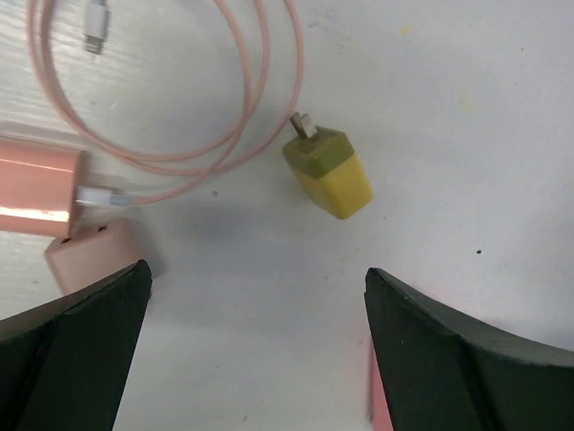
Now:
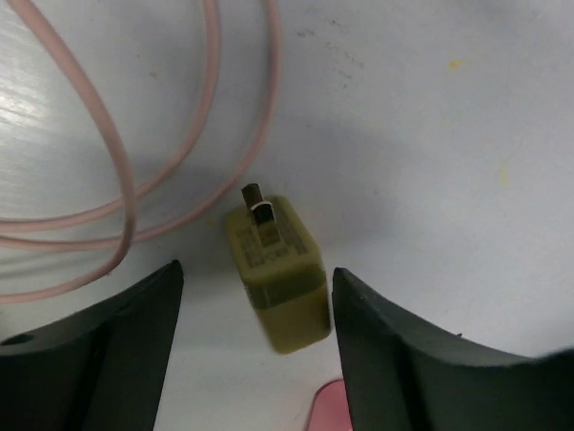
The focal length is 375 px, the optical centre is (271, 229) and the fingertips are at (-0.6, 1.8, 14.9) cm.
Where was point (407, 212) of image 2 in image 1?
[402, 136]
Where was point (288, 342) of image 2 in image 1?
[345, 207]
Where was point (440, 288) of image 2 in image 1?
[448, 203]
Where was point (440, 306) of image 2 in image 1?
[453, 220]
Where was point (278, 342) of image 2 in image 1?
[338, 208]
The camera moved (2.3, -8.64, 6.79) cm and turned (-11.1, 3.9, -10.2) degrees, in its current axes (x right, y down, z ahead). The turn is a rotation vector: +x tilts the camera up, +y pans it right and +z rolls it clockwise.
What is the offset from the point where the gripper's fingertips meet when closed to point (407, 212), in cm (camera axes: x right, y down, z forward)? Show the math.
Same point in image 1: (402, 136)
Lens distortion: small
Without the rotation = (402, 136) rotated by (11.1, -3.9, 10.2) degrees = (403, 82)
Disparity in y = 82 - 212 = -130 px
Pixels from centre = 82 - 229 = -147 px
Depth = (focal length * move down - pixels from centre * move ahead) / disparity = (375 * (-8.64) - (-147) * 6.79) / (-130) = (-3240 - (-998.13)) / (-130) = -2241.87 / (-130) = 17.2 cm
Right of the camera = (x - centre x) * depth / focal length = (407 - 271) * 17.2 / 375 = 6.2 cm
Down from the camera = (y - centre y) * depth / focal length = (212 - 229) * 17.2 / 375 = -0.8 cm
From the fingertips = (right, down, depth) - fingertips = (6.2, -0.8, 17.2) - (-0.6, 1.8, 14.9) = (6.8, -2.6, 2.3) cm
If I closed now, would that point be between the fingertips? no
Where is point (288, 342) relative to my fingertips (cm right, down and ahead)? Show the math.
Same point in image 1: (345, 207)
Lens distortion: small
Without the rotation = (345, 207) rotated by (11.1, -3.9, 10.2) degrees = (330, 145)
Disparity in y = 145 - 342 = -197 px
Pixels from centre = 145 - 229 = -84 px
Depth = (focal length * move down - pixels from centre * move ahead) / disparity = (375 * (-8.64) - (-84) * 6.79) / (-197) = (-3240 - (-570.36)) / (-197) = -2669.64 / (-197) = 13.6 cm
Right of the camera = (x - centre x) * depth / focal length = (288 - 271) * 13.6 / 375 = 0.6 cm
Down from the camera = (y - centre y) * depth / focal length = (342 - 229) * 13.6 / 375 = 4.1 cm
From the fingertips = (right, down, depth) - fingertips = (0.6, 4.1, 13.6) - (-0.6, 1.8, 14.9) = (1.2, 2.3, -1.3) cm
If I closed now, would that point be between the fingertips? maybe
